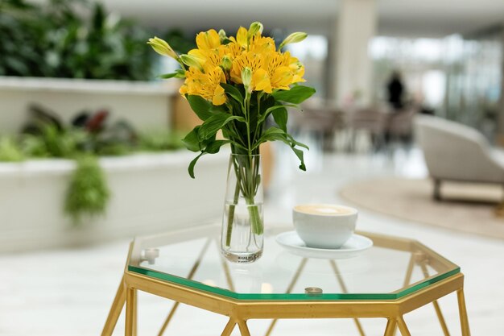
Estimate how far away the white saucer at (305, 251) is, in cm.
182.5
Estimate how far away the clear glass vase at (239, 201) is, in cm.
165.9
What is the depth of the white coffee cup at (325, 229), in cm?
179.5
